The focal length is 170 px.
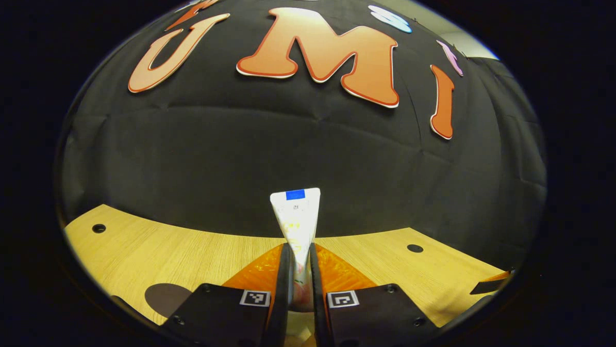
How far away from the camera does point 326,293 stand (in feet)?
0.222

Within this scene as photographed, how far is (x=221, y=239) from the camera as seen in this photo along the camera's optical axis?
0.323m

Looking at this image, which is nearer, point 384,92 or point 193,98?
point 193,98

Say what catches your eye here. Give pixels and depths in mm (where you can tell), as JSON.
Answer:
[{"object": "dark coaster", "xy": [166, 297]}, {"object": "white toothpaste tube", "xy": [297, 222], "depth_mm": 126}]

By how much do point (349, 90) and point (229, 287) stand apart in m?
0.424

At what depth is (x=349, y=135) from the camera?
370 mm

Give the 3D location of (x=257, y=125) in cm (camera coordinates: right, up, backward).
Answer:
(-10.1, 11.2, -31.5)

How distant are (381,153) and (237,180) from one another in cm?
36.1

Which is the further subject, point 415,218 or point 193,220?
point 415,218

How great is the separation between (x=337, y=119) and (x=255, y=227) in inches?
13.66

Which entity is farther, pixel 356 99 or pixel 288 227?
pixel 356 99

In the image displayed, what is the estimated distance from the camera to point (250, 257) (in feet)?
0.930

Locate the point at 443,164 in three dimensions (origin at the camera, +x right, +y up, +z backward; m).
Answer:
(0.539, 0.046, -0.494)

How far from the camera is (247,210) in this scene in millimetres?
346

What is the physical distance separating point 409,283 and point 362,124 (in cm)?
42.9

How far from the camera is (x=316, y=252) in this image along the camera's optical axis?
122 mm

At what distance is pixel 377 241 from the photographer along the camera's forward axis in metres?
0.425

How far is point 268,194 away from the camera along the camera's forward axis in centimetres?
35.2
